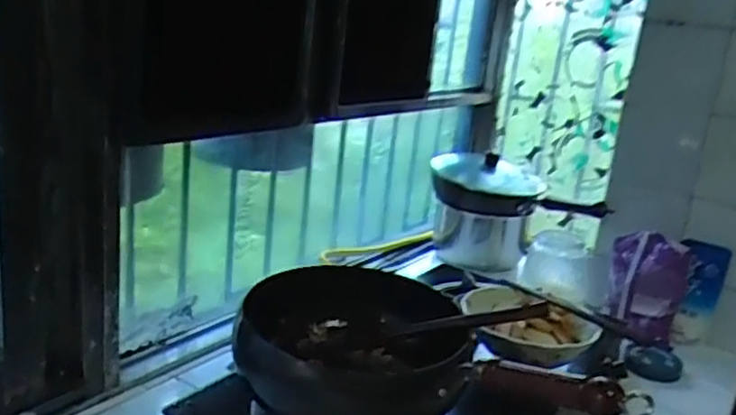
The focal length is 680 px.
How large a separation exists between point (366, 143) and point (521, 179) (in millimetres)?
451

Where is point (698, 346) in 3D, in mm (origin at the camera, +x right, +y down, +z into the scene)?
(582, 245, 1196)

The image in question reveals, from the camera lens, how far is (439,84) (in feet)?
6.596

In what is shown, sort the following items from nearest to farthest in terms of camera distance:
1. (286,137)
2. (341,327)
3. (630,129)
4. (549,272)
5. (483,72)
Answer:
(341,327) < (286,137) < (549,272) < (630,129) < (483,72)

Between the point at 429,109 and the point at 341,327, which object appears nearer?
the point at 341,327

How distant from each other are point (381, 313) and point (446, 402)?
0.196 meters

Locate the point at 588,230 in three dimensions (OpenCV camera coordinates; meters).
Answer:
(0.515, 0.054, 1.586)

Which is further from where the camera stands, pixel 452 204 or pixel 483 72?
pixel 483 72

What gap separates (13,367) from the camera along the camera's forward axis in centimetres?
78.8

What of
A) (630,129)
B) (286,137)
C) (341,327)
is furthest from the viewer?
(630,129)

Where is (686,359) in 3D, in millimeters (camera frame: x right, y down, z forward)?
(562, 268, 1198)

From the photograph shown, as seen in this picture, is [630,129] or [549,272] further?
[630,129]

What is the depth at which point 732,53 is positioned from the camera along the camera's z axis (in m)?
1.141

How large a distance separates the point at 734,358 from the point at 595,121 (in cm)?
62.9

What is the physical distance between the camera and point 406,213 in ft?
5.808

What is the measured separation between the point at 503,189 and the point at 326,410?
984 millimetres

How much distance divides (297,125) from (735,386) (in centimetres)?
87.8

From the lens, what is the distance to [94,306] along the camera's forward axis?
2.725 ft

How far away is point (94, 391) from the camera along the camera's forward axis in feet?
2.886

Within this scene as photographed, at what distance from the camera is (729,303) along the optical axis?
118.0 centimetres

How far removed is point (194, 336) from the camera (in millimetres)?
1020

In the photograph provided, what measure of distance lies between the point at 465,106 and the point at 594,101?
1.000ft

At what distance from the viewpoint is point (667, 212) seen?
1.225m
